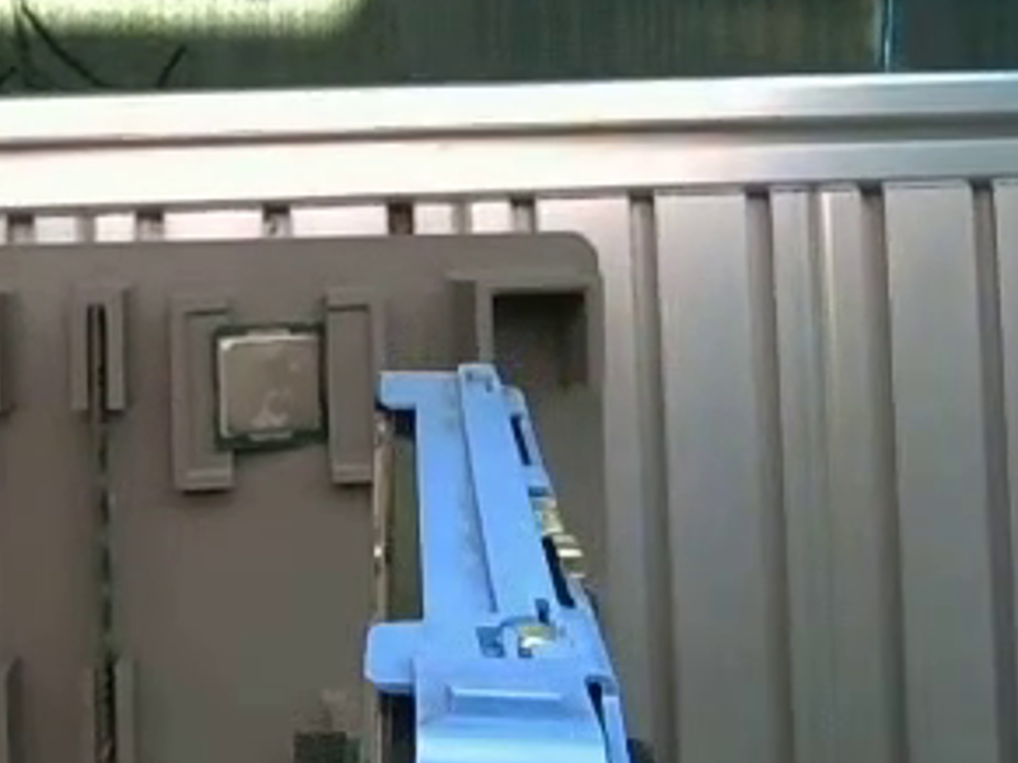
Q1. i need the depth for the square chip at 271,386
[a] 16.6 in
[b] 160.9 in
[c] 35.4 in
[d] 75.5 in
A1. a

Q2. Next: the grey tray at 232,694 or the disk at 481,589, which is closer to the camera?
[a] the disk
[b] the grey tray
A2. a

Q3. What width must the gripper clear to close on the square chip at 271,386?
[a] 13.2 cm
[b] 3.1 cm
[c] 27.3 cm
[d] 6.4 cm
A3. b

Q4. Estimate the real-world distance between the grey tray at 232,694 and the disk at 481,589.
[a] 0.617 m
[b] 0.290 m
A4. b

